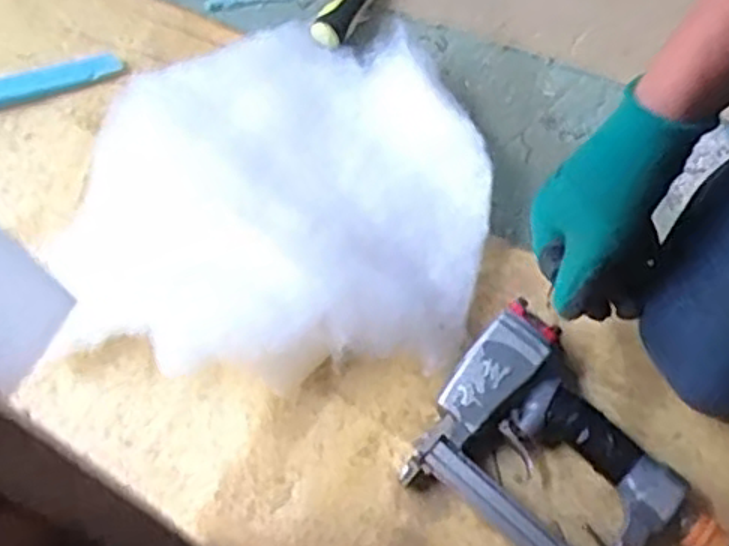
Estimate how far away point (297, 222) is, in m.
0.624
